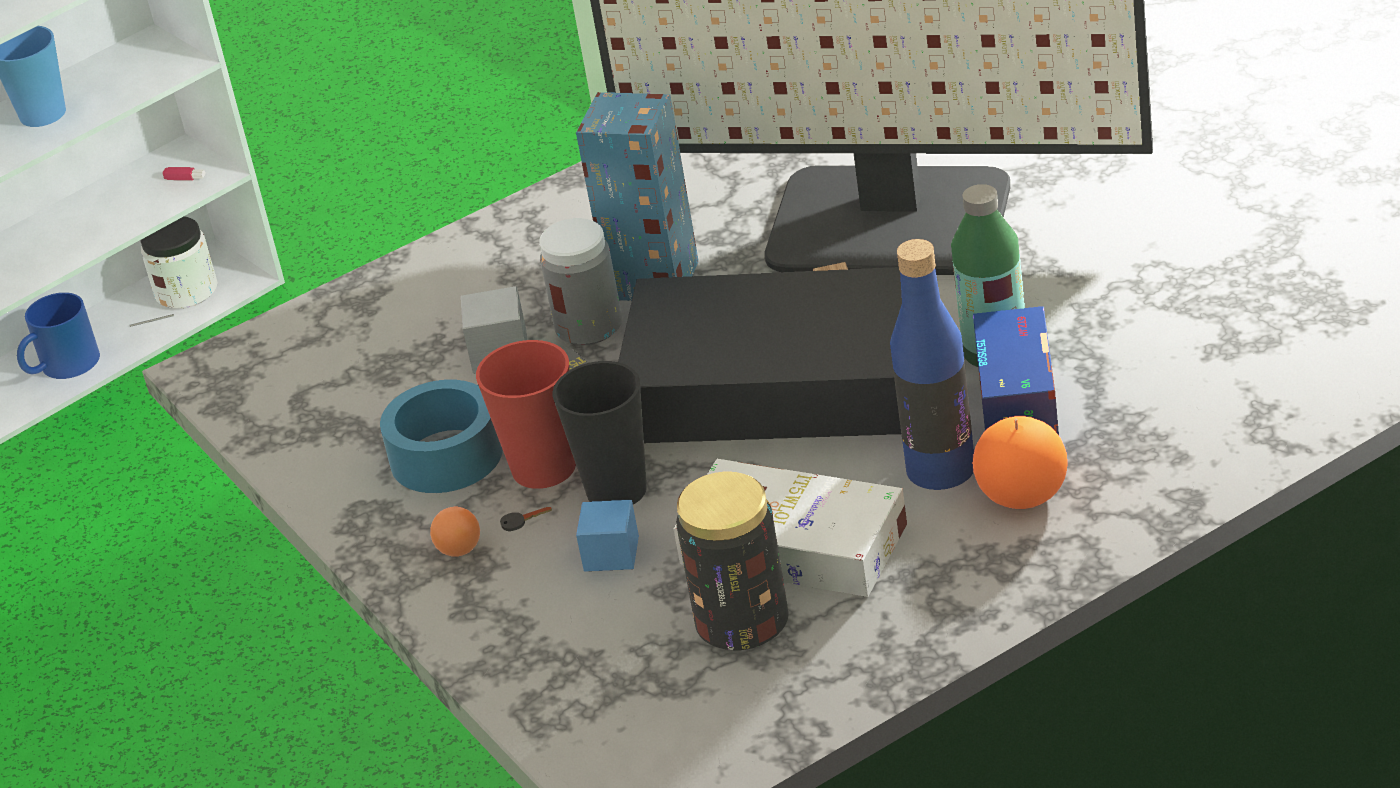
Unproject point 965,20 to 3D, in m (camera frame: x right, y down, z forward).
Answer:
(0.241, -0.339, 2.798)

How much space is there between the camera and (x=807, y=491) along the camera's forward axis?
259.5 centimetres

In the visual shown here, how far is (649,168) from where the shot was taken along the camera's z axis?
9.233 feet

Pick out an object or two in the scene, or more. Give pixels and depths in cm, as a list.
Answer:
- jar (731, 561): 244.6 cm
- bottle (984, 263): 268.9 cm

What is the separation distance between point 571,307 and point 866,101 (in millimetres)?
337

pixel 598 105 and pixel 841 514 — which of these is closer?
pixel 841 514

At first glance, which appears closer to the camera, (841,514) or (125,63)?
(841,514)

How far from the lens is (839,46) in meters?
2.844

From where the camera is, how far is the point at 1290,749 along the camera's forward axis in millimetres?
2376

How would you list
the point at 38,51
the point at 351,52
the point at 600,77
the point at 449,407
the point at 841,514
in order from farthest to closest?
1. the point at 351,52
2. the point at 600,77
3. the point at 38,51
4. the point at 449,407
5. the point at 841,514

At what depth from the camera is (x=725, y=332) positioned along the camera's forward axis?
275.0 cm

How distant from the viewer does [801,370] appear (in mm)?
2690

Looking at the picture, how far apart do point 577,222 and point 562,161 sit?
156.5cm

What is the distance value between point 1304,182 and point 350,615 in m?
1.327

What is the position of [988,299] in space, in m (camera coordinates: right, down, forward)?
(0.254, -0.083, 2.712)

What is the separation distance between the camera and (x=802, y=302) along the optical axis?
2.770 m

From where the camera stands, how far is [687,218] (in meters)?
2.912

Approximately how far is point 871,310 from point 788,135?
0.252 metres
